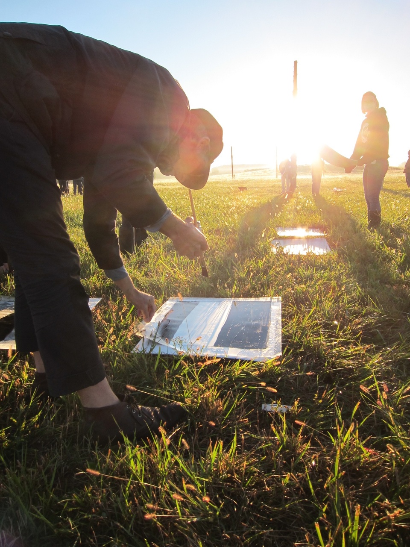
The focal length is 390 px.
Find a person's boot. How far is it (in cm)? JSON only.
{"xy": [130, 421], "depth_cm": 98.9}
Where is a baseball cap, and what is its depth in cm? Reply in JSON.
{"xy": [214, 148], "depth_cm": 139.9}
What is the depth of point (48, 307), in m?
0.905
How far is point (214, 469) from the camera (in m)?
0.893
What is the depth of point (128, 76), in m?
0.960
